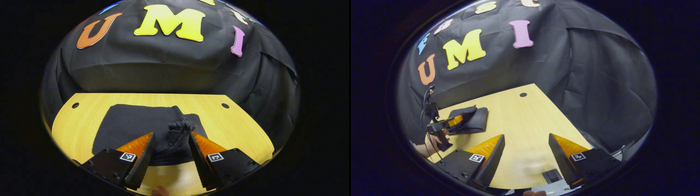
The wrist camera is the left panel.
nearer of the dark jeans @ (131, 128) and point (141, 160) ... point (141, 160)
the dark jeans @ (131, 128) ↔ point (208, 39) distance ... 23.2 inches
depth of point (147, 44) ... 12.8 inches
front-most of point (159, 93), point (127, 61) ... point (127, 61)
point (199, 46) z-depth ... 14.7 inches
